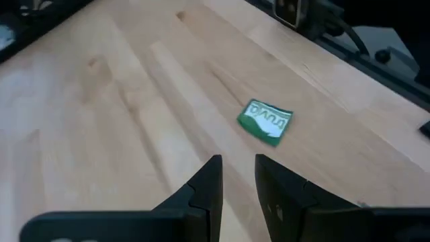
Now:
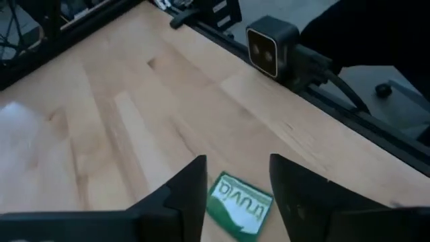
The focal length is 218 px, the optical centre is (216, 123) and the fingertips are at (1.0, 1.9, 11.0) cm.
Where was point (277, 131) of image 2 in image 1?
[295, 69]
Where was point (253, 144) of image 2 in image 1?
[276, 79]
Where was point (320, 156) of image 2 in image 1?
[328, 87]
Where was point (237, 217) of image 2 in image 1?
[264, 127]
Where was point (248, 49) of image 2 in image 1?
[273, 2]
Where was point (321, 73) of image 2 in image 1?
[335, 22]
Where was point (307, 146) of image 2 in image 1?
[319, 80]
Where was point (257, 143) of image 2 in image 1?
[279, 78]
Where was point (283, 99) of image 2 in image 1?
[301, 45]
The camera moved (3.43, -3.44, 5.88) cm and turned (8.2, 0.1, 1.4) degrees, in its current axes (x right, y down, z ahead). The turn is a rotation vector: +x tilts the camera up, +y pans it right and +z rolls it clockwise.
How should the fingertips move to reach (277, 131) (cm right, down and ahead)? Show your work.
Same point in image 1: (295, 69)
Lens distortion: small
Corrected for the turn = (295, 69) rotated by (-8.2, -0.1, -1.4) degrees = (292, 99)
Parallax in y = 99 - 131 = -32 px
Pixels from centre = 99 - 123 = -24 px
Depth = (focal length · move down - pixels from centre · move ahead) / parallax = (218 · (-3.44) - (-24) · 5.88) / (-32) = (-749.92 - (-141.12)) / (-32) = -608.8 / (-32) = 19.0 cm
Right of the camera = (x - centre x) · depth / focal length = (277 - 216) · 19.0 / 218 = 5.3 cm
Down from the camera = (y - centre y) · depth / focal length = (131 - 123) · 19.0 / 218 = 0.7 cm
From the fingertips = (right, down, depth) - fingertips = (5.3, 0.7, 19.0) - (1.0, 1.9, 11.0) = (4.3, -1.2, 8.0) cm
If I closed now, would that point be between the fingertips? no
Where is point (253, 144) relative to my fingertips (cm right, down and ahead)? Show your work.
Same point in image 1: (276, 79)
Lens distortion: small
Corrected for the turn = (276, 79) rotated by (-8.2, -0.1, -1.4) degrees = (274, 109)
Parallax in y = 109 - 144 = -35 px
Pixels from centre = 109 - 123 = -14 px
Depth = (focal length · move down - pixels from centre · move ahead) / parallax = (218 · (-3.44) - (-14) · 5.88) / (-35) = (-749.92 - (-82.32)) / (-35) = -667.6 / (-35) = 19.1 cm
Right of the camera = (x - centre x) · depth / focal length = (253 - 216) · 19.1 / 218 = 3.2 cm
Down from the camera = (y - centre y) · depth / focal length = (144 - 123) · 19.1 / 218 = 1.8 cm
From the fingertips = (right, down, depth) - fingertips = (3.2, 1.8, 19.1) - (1.0, 1.9, 11.0) = (2.2, -0.1, 8.1) cm
If I closed now, would that point be between the fingertips? no
